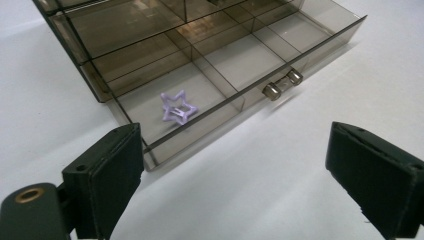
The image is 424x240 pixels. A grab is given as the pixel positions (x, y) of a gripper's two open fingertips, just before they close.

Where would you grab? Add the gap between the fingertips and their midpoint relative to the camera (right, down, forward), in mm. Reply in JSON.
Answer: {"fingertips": [[249, 82], [308, 100]], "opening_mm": 48, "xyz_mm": [53, -23, 173]}

